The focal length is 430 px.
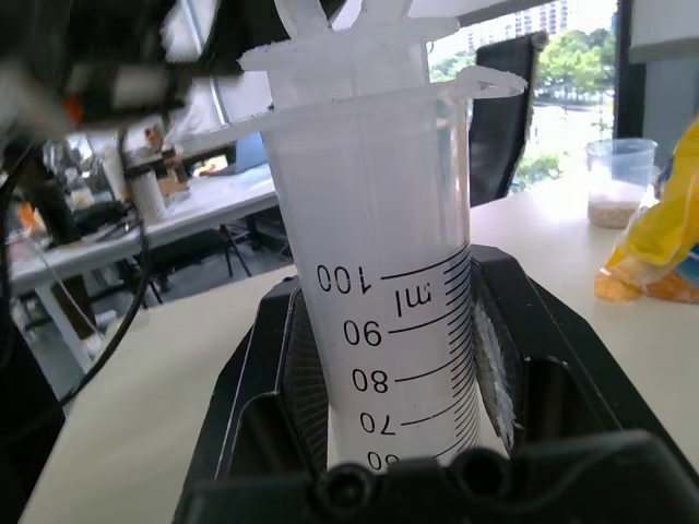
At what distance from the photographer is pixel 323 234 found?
0.228 ft

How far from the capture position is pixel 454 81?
0.06m

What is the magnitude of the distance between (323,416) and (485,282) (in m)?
0.04

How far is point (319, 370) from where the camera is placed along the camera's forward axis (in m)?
0.08

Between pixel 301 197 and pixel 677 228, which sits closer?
pixel 301 197

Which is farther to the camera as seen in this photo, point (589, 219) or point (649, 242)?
point (589, 219)

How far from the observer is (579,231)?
1.606ft

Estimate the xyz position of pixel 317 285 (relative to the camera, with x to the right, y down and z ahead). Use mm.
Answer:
(-5, 4, 74)

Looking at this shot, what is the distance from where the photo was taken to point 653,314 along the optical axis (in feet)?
1.06

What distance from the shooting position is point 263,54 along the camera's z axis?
6.7 cm

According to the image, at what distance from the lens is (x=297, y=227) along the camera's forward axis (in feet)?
0.24

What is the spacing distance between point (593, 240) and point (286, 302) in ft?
1.55

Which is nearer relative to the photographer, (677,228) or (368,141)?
(368,141)

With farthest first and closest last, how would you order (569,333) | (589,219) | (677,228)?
(589,219), (677,228), (569,333)

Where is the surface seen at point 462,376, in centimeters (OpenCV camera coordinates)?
(2.2, 2.2, 8.1)

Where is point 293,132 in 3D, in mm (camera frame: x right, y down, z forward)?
(-8, -20, 66)

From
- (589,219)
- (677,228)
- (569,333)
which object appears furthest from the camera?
(589,219)

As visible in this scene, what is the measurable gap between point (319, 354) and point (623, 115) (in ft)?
3.12

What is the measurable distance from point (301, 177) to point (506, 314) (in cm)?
3.8

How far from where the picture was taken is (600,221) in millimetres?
479

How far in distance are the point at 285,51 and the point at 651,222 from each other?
33.3 centimetres

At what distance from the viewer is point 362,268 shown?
2.70 inches
